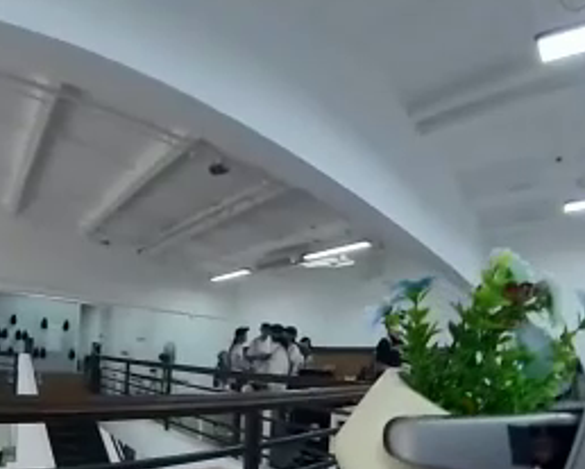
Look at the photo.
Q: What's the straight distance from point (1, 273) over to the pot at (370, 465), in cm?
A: Estimated: 697.1 centimeters.
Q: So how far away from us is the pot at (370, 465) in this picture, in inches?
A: Depth: 7.4 inches.
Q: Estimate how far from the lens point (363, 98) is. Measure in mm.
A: Close to 2892 millimeters.
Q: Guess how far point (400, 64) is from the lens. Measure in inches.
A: 127.4 inches or so.
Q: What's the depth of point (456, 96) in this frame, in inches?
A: The depth is 135.6 inches.
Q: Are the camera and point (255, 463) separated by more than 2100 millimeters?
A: No
